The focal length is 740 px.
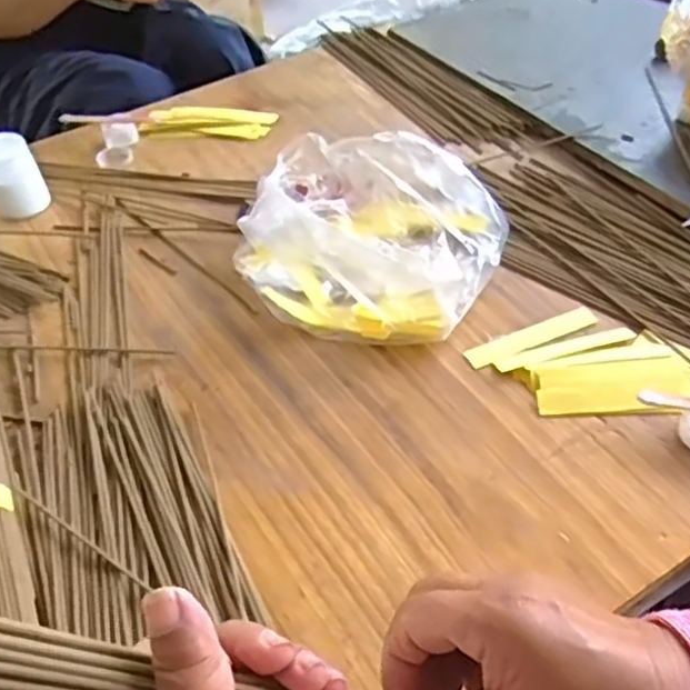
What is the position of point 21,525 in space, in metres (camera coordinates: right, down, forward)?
(-0.210, 0.118, 0.482)

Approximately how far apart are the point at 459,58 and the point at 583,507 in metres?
0.672

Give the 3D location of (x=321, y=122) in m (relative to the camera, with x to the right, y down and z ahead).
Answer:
(-0.026, -0.249, 0.840)

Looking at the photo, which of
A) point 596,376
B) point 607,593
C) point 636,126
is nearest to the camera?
point 607,593

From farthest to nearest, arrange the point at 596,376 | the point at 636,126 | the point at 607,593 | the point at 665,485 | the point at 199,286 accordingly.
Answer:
the point at 636,126, the point at 199,286, the point at 596,376, the point at 665,485, the point at 607,593

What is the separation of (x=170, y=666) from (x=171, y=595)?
2.2cm

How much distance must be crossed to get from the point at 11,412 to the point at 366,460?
10.84 inches

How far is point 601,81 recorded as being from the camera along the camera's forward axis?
2.688 feet

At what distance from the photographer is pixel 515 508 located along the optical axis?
0.471 meters

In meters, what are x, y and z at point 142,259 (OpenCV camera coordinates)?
(-0.185, -0.078, 0.686)

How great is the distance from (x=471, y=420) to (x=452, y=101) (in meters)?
0.441

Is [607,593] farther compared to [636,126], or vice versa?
[636,126]

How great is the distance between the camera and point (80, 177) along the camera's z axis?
80.1 centimetres

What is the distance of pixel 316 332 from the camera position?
0.594 m

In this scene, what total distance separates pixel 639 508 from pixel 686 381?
11.5 cm

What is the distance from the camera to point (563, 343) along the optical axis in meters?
0.568

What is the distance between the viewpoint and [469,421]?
52.6 cm

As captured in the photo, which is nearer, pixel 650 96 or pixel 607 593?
pixel 607 593

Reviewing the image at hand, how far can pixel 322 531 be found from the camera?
1.547 ft

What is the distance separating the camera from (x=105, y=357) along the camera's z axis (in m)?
0.597

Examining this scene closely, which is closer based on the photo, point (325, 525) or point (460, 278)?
point (325, 525)

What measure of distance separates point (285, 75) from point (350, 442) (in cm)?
58.2

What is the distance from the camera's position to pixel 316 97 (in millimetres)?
884
